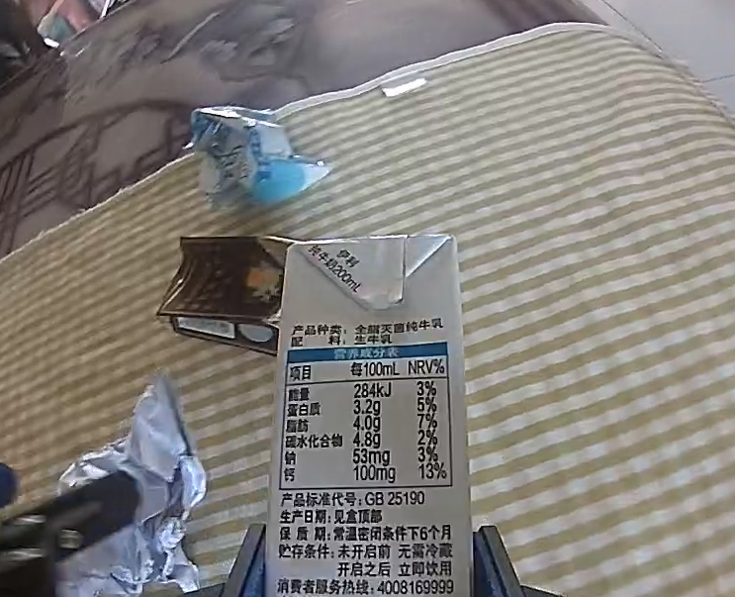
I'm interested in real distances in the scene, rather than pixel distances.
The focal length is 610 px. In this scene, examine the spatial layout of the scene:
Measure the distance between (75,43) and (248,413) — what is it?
1.918 ft

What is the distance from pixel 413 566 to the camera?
0.10m

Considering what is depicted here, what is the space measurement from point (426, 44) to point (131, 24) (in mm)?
378

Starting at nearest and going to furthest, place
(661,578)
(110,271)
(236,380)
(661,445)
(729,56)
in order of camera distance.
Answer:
(661,578) < (661,445) < (236,380) < (110,271) < (729,56)

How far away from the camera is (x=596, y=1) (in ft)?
5.39

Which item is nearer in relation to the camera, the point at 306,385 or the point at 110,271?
the point at 306,385

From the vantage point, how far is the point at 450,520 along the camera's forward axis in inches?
4.04

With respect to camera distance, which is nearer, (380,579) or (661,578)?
(380,579)

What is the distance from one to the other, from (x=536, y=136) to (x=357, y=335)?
20.9 centimetres

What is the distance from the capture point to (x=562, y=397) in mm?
212

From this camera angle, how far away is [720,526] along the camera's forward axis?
168 millimetres

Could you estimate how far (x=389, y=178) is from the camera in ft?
0.99

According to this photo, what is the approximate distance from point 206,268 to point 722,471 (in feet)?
0.78

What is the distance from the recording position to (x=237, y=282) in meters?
0.28

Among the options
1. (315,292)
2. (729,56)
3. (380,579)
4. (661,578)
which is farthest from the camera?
(729,56)

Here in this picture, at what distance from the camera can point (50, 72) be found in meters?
0.58

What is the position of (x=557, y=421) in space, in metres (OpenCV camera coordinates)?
(0.068, 0.043, 0.207)

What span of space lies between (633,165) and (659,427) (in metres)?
0.13

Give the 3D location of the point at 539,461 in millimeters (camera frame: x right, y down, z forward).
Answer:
(60, 56, 201)

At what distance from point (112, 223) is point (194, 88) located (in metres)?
0.13

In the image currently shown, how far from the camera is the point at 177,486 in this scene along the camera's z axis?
8.12 inches

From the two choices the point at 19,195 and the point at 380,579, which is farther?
the point at 19,195

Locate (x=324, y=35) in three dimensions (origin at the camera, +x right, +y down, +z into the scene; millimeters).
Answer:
(-30, -192, 414)
